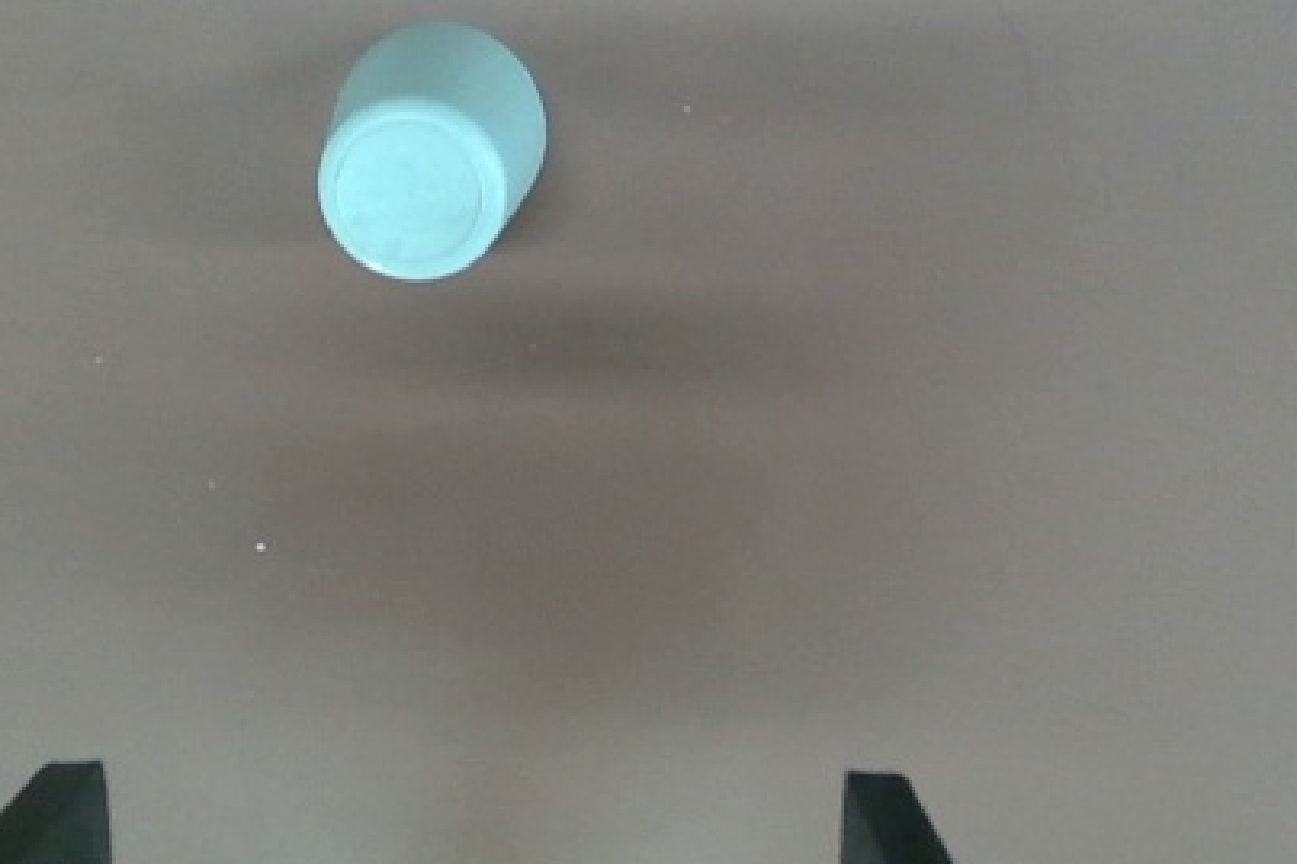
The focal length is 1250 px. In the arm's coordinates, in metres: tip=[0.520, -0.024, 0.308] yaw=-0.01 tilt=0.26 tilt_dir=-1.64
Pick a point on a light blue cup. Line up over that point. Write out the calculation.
Light blue cup: at (438, 142)
Going straight down, the gripper lands at: (544, 200)
Error right in the image ≈ -0.027 m
Error up in the image ≈ 0.040 m
Image right, in the arm's axes = (cos(yaw), sin(yaw)) = (cos(-0.01), sin(-0.01)) = (1.000, -0.010)
Image up, in the arm's axes = (-sin(yaw), cos(yaw)) = (0.010, 1.000)
Move = error right × image right + error up × image up = -0.027 × (1.000, -0.010) + 0.040 × (0.010, 1.000) = (-0.027, 0.040) m
Goal = tip + move = (0.520, -0.024) + (-0.027, 0.040) = (0.493, 0.016) m
Length of the move = √((-0.027)² + 0.040²) = 0.048 m
Lined up before the move (within 0.02 m)? 0.048 ≥ 0.02, so no
